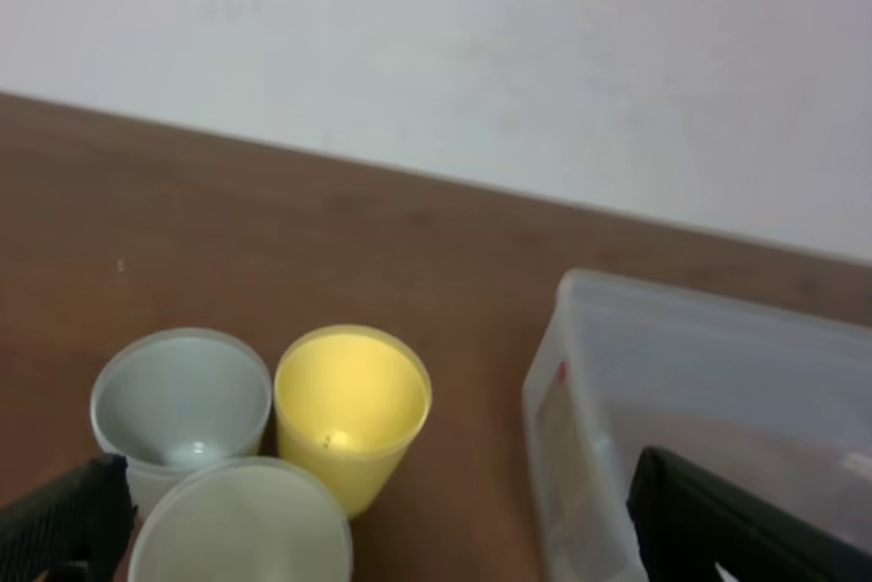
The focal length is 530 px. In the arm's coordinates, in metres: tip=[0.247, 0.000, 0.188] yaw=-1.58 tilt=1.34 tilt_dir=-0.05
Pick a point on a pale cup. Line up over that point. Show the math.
Pale cup: at (241, 521)
Going straight down, the gripper lands: below the picture
Gap right in the picture ≈ -0.027 m
Gap up in the picture ≈ 0.058 m
Picture right, in the arm's axes = (cos(yaw), sin(yaw)) = (cos(-1.58), sin(-1.58)) = (-0.009, -1.000)
Picture up, in the arm's axes = (-sin(yaw), cos(yaw)) = (1.000, -0.009)
Move = gap right · picture right + gap up · picture up = -0.027 · (-0.009, -1.000) + 0.058 · (1.000, -0.009) = (0.058, 0.026) m
Target = tip + move = (0.247, 0.000) + (0.058, 0.026) = (0.305, 0.026) m
Distance to move = √(0.058² + 0.026²) = 0.064 m
Lined up before moving (within 0.02 m)? 0.064 ≥ 0.02, so no
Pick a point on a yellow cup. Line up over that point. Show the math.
Yellow cup: at (352, 396)
Going straight down, the gripper lands: below the picture
Gap right in the picture ≈ 0.022 m
Gap up in the picture ≈ 0.145 m
Picture right, in the arm's axes = (cos(yaw), sin(yaw)) = (cos(-1.58), sin(-1.58)) = (-0.009, -1.000)
Picture up, in the arm's axes = (-sin(yaw), cos(yaw)) = (1.000, -0.009)
Move = gap right · picture right + gap up · picture up = 0.022 · (-0.009, -1.000) + 0.145 · (1.000, -0.009) = (0.145, -0.023) m
Target = tip + move = (0.247, 0.000) + (0.145, -0.023) = (0.392, -0.023) m
Distance to move = √(0.145² + (-0.023)²) = 0.147 m
Lined up before moving (within 0.02 m)? 0.147 ≥ 0.02, so no
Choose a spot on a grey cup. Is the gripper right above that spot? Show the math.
Grey cup: at (181, 396)
Going straight down, the gripper lands: below the picture
Gap right in the picture ≈ -0.072 m
Gap up in the picture ≈ 0.129 m
Picture right, in the arm's axes = (cos(yaw), sin(yaw)) = (cos(-1.58), sin(-1.58)) = (-0.009, -1.000)
Picture up, in the arm's axes = (-sin(yaw), cos(yaw)) = (1.000, -0.009)
Move = gap right · picture right + gap up · picture up = -0.072 · (-0.009, -1.000) + 0.129 · (1.000, -0.009) = (0.130, 0.071) m
Target = tip + move = (0.247, 0.000) + (0.130, 0.071) = (0.377, 0.071) m
Distance to move = √(0.130² + 0.071²) = 0.148 m
Lined up (within 0.02 m)? 0.148 ≥ 0.02, so no
